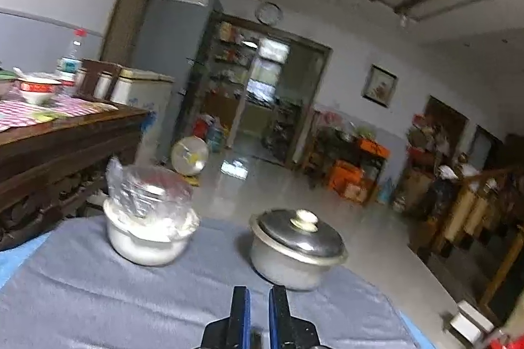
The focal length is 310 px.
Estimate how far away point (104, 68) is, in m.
1.209
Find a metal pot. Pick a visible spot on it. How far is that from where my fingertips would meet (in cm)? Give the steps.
Where the fingertips would meet: pixel (254, 296), depth ≈ 13.1 cm
Metal pot: pixel (293, 248), depth ≈ 58.2 cm
Ahead = object depth - fingertip depth = 58.2 - 13.1 = 45.1 cm
Right of the fingertips ≈ 7.4 cm
Down from the fingertips ≈ 2.7 cm
Straight-line distance = √(ahead² + right² + down²) = √(45.1² + 7.4² + 2.7²) = 45.8 cm
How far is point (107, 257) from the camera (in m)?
0.520
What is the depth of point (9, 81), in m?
0.535
